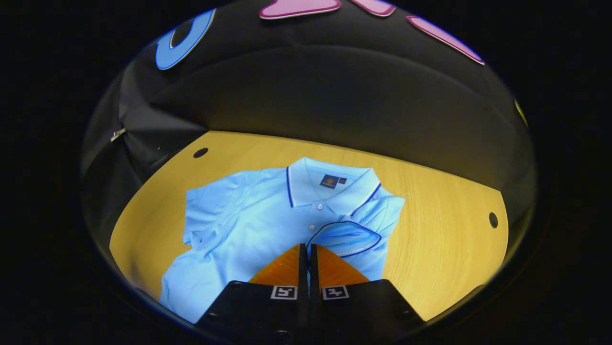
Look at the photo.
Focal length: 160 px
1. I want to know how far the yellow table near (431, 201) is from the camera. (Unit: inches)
About 8.7 in.
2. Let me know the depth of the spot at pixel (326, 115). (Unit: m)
About 0.273 m.
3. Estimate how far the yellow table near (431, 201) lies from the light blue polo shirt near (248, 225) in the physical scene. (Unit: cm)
About 33.1 cm.
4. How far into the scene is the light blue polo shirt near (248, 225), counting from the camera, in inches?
About 8.4 in.
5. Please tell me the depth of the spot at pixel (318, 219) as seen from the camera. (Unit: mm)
About 219 mm.
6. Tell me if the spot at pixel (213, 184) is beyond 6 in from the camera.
Yes.
